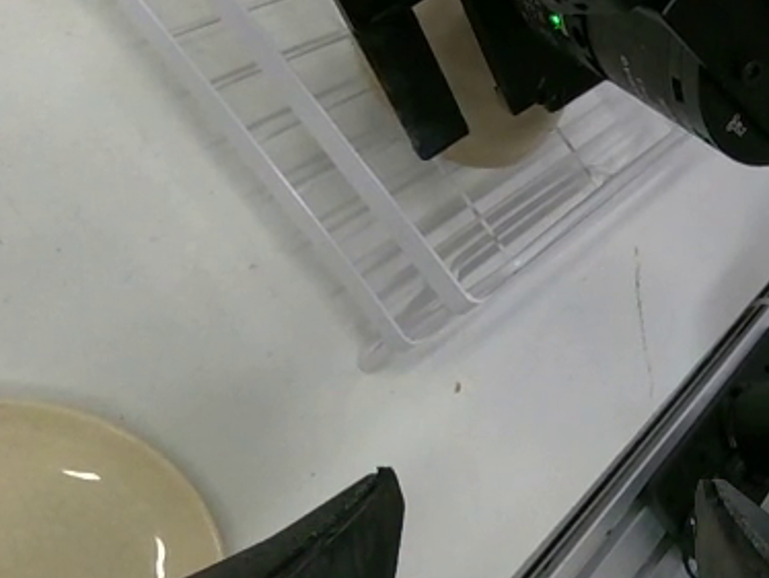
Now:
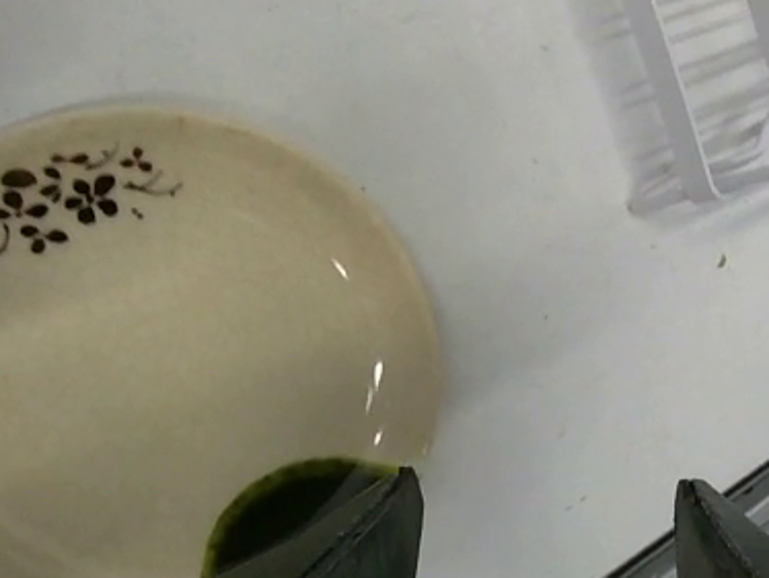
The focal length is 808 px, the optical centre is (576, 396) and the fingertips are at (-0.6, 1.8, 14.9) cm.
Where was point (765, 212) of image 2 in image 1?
[484, 337]
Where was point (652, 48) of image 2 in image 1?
[323, 252]
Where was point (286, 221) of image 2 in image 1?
[56, 461]
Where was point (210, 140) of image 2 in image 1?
out of view
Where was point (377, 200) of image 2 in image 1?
[135, 423]
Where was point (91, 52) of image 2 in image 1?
out of view
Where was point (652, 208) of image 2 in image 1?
[382, 363]
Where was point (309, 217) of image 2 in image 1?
[76, 453]
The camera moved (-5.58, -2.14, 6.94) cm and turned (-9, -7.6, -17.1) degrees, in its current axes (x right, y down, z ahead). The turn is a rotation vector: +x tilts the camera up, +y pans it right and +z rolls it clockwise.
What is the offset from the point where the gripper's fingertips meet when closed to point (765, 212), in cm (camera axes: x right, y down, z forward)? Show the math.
Match in image 1: (484, 337)
Lens distortion: small
Corrected for the turn = (484, 337) rotated by (9, 7.6, 17.1) degrees = (630, 200)
Disparity in x = 630 - 765 = -135 px
Pixels from centre = 630 - 576 = 54 px
Depth = (focal length * move right - pixels from centre * move ahead) / disparity = (808 * (-5.58) - 54 * 6.94) / (-135) = (-4508.64 - 374.76) / (-135) = -4883.4 / (-135) = 36.2 cm
Right of the camera = (x - centre x) * depth / focal length = (765 - 576) * 36.2 / 808 = 8.5 cm
Down from the camera = (y - centre y) * depth / focal length = (212 - 396) * 36.2 / 808 = -8.2 cm
From the fingertips = (right, down, depth) - fingertips = (8.5, -8.2, 36.2) - (-0.6, 1.8, 14.9) = (9.1, -10.0, 21.3) cm
Between the fingers? no
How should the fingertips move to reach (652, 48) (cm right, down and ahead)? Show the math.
Match in image 1: (323, 252)
Lens distortion: small
Corrected for the turn = (323, 252) rotated by (9, 7.6, 17.1) degrees = (499, 69)
Disparity in x = 499 - 652 = -153 px
Pixels from centre = 499 - 576 = -77 px
Depth = (focal length * move right - pixels from centre * move ahead) / disparity = (808 * (-5.58) - (-77) * 6.94) / (-153) = (-4508.64 - (-534.38)) / (-153) = -3974.26 / (-153) = 26.0 cm
Right of the camera = (x - centre x) * depth / focal length = (652 - 576) * 26.0 / 808 = 2.4 cm
Down from the camera = (y - centre y) * depth / focal length = (48 - 396) * 26.0 / 808 = -11.2 cm
From the fingertips = (right, down, depth) - fingertips = (2.4, -11.2, 26.0) - (-0.6, 1.8, 14.9) = (3.0, -13.0, 11.1) cm
Between the fingers? no
